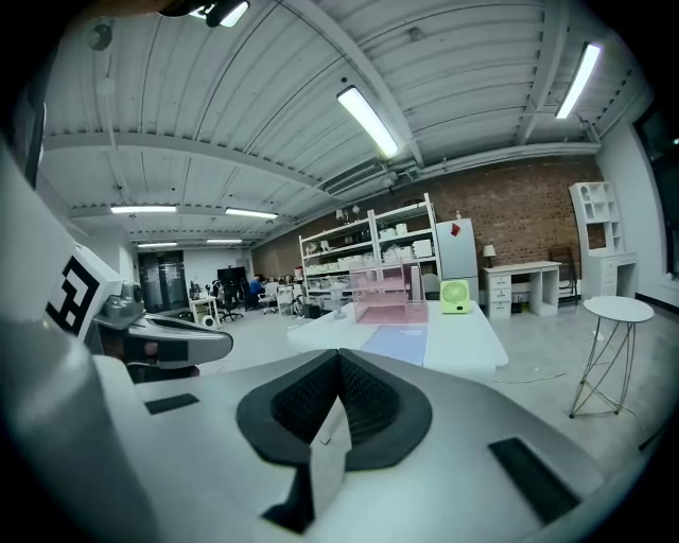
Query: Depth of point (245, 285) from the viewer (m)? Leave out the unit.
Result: 5.48
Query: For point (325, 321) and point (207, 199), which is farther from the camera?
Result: point (207, 199)
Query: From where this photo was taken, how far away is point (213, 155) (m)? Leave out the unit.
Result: 1.49
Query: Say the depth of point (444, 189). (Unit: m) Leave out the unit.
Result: 2.43
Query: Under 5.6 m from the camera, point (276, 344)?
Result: yes
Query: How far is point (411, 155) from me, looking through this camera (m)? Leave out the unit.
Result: 2.36
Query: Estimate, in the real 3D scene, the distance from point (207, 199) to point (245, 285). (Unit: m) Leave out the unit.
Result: 3.53
